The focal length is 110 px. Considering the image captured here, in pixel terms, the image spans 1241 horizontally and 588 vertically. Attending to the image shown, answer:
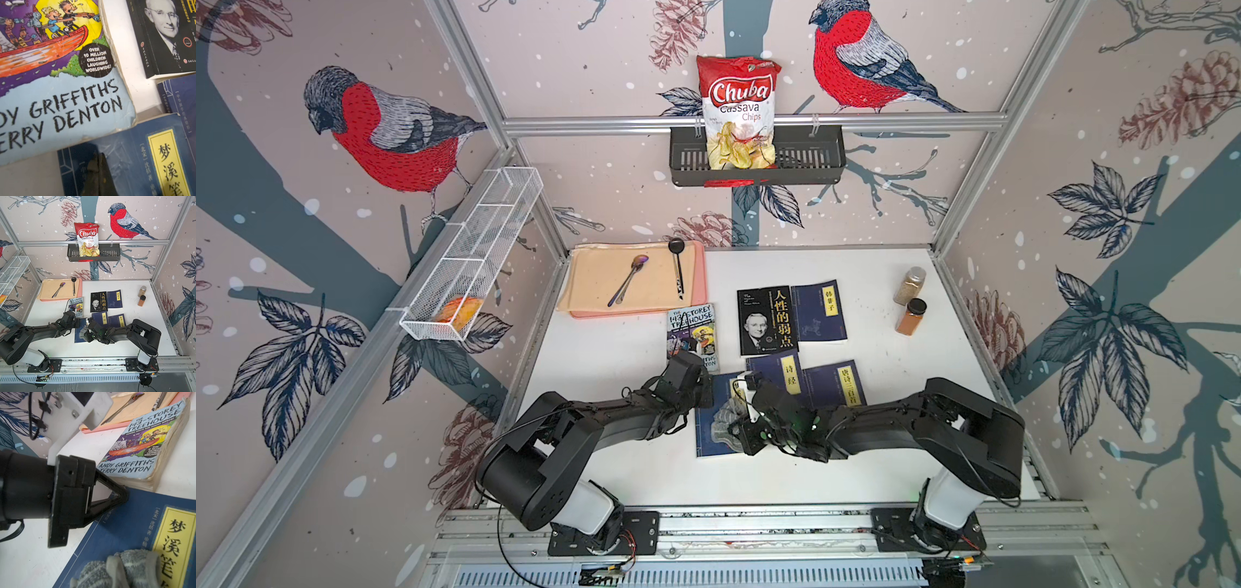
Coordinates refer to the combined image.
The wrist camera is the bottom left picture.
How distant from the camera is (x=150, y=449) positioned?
0.462 ft

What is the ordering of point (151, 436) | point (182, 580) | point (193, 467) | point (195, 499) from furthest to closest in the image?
point (151, 436) → point (193, 467) → point (195, 499) → point (182, 580)

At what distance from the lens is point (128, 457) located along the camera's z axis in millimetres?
159

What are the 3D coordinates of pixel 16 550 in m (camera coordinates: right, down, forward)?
(-0.139, 0.096, 0.193)

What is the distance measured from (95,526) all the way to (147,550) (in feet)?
0.212

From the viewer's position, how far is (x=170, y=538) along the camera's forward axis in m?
0.089

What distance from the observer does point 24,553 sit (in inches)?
7.13

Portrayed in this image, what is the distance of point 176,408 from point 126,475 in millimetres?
124

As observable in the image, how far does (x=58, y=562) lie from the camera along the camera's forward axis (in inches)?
5.55

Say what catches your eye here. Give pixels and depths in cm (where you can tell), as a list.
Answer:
- grey cloth (117, 568)
- Treehouse paperback (139, 448): 15.6 cm
- blue book (117, 526): 12.2 cm
- yellow title strip (174, 544): 8.4 cm

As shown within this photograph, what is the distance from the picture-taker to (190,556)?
76 mm

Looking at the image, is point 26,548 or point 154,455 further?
point 26,548

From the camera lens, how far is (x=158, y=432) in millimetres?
150

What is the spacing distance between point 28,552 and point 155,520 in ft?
0.634

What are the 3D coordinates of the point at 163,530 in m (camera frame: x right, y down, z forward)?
(0.059, 0.034, 0.095)

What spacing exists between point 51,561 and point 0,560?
12.7 cm

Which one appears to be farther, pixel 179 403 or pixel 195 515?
pixel 179 403

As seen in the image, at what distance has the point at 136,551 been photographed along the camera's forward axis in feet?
0.290
